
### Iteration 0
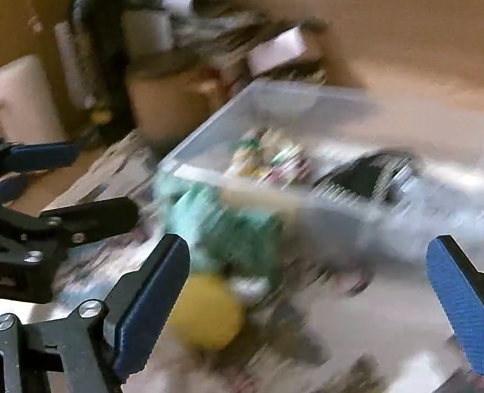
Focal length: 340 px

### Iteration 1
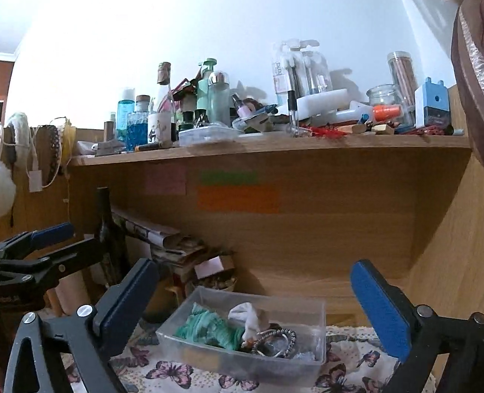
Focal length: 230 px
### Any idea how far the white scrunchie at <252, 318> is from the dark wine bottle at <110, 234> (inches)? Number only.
12.8

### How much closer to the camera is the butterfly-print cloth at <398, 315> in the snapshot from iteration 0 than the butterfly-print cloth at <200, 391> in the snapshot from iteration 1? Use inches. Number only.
1.9

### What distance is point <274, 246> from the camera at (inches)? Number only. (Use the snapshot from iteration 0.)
8.8

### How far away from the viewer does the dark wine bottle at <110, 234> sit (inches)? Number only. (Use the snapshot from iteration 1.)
16.6

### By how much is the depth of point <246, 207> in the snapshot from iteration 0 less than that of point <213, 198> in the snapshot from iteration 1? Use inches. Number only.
12.7

